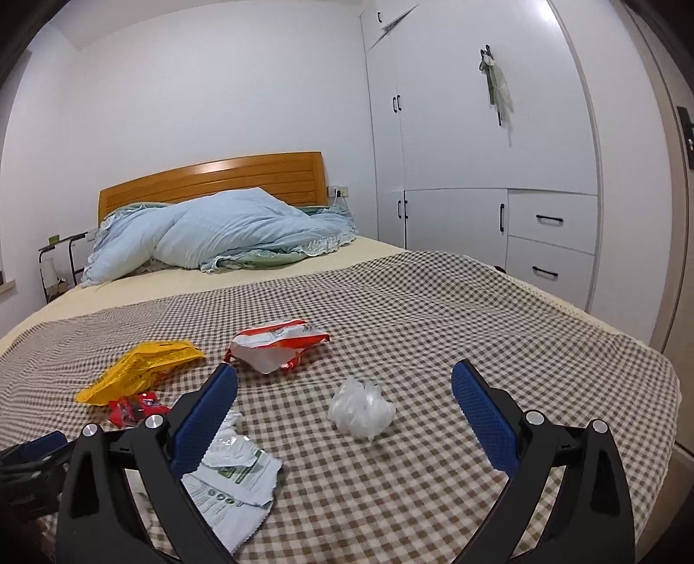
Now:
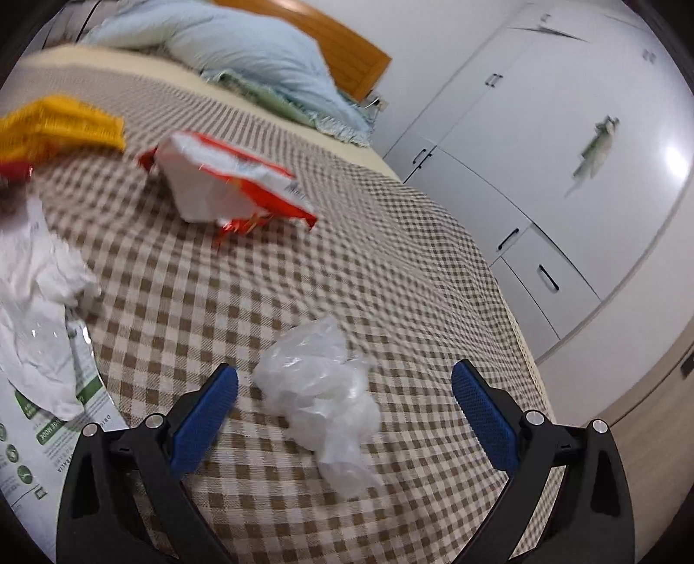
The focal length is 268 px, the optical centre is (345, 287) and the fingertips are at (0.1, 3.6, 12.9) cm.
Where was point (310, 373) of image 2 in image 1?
[349, 402]
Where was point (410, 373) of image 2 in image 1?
[425, 380]
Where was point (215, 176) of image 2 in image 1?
[266, 347]
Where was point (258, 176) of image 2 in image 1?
[286, 334]
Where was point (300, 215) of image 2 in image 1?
[320, 338]
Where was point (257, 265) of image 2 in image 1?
[313, 375]
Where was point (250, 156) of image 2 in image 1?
[276, 326]
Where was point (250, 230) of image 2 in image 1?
[299, 361]
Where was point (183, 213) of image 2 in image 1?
[261, 371]
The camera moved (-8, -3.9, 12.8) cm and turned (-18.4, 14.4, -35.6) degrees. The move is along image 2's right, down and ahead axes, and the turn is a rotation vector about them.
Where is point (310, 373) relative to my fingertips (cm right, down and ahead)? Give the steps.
Match in image 1: (349, 402)
Lens distortion: too large to triangulate
Depth by eye ≈ 11.0 cm
Right of the camera ≈ -1.5 cm
Down from the camera ≈ 3.7 cm
Offset = (right, down, depth) - fingertips = (-1.5, 3.7, 11.0) - (0.1, 3.6, 12.9) = (-1.6, 0.1, -1.9) cm
If I closed now, would that point be between the fingertips? yes
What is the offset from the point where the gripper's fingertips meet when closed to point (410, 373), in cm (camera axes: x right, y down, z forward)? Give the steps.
Match in image 1: (425, 380)
Lens distortion: small
Corrected for the turn = (425, 380) rotated by (18.4, -14.4, 35.6) degrees = (318, 301)
Disparity in x = 318 - 410 = -92 px
Pixels from centre = 318 - 345 = -27 px
Depth = (focal length × move right - pixels from centre × move ahead) / disparity = (268 × (-8) - (-27) × 12.8) / (-92) = (-2144 - (-345.6)) / (-92) = -1798.4 / (-92) = 19.5 cm
Right of the camera ≈ 5.0 cm
Down from the camera ≈ 6.6 cm
Offset = (right, down, depth) - fingertips = (5.0, 6.6, 19.5) - (0.1, 3.6, 12.9) = (4.9, 3.0, 6.6) cm
If I closed now, would that point be between the fingertips? no
